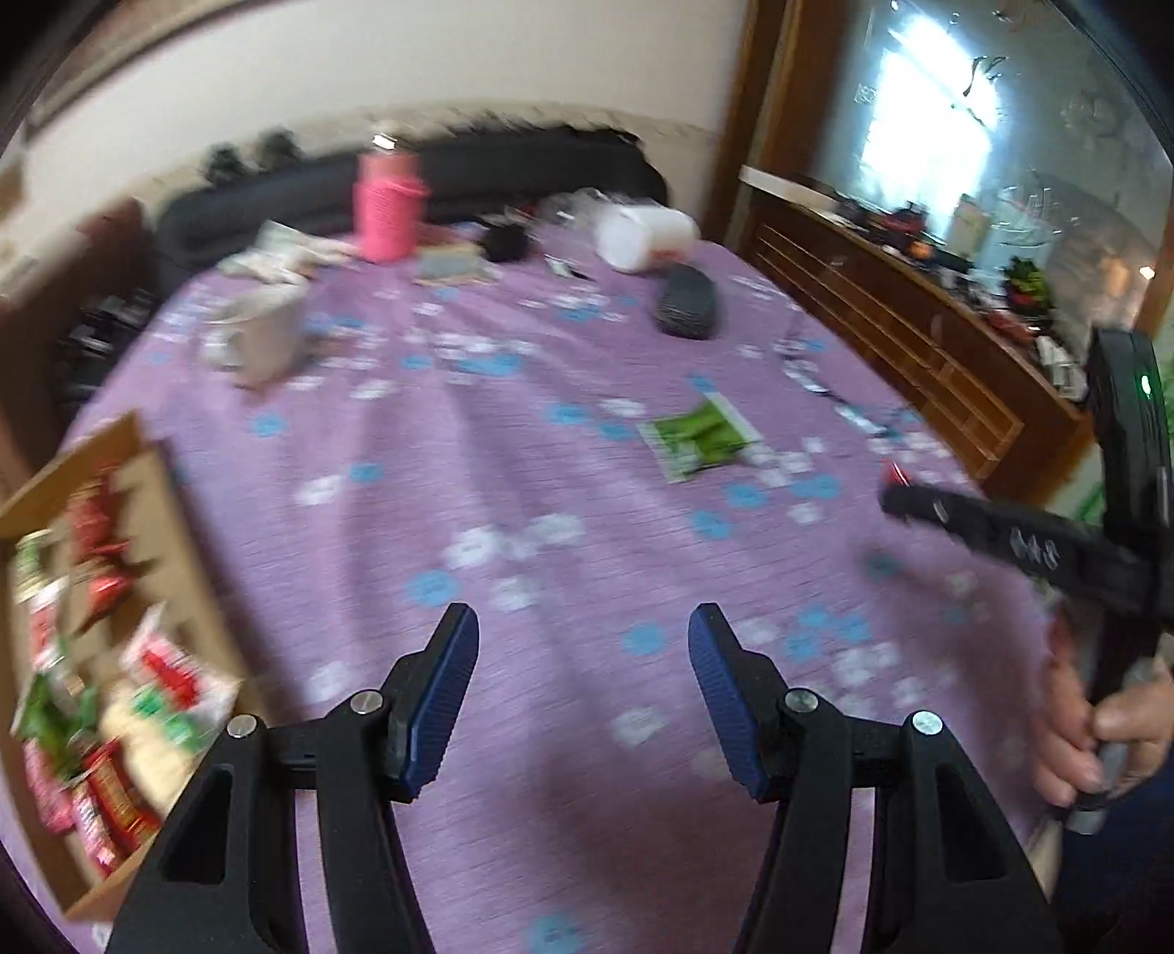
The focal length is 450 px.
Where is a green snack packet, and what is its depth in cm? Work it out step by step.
Location: (698, 437)
Edges: (688, 412), (714, 466)
Size in pixels = √((714 - 688)² + (466 - 412)²) = 60 px
Actual size ≈ 4.1 cm
Distance from the camera = focal length · actual size / size in pixels = 450 · 4.1 / 60 = 30.7 cm
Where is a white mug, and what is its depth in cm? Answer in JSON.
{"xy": [257, 342], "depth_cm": 26.4}
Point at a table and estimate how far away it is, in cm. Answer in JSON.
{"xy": [514, 456], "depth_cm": 28.2}
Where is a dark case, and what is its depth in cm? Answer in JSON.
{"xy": [687, 301], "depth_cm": 41.4}
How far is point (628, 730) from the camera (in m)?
0.181
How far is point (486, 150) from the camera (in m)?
1.115
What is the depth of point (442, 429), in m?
0.286
